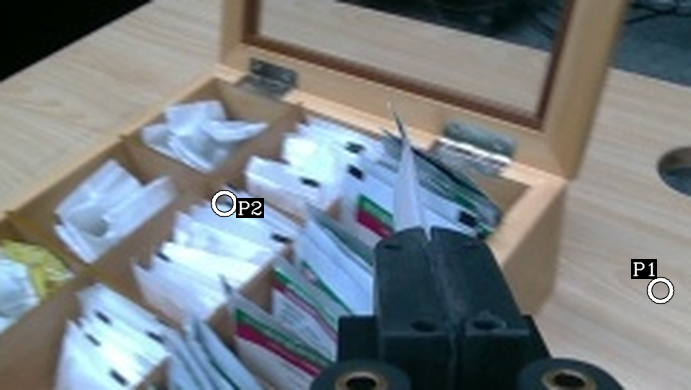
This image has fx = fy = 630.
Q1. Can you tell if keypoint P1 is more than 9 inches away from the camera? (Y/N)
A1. Y.

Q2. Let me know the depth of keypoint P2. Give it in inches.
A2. Close to 12 inches.

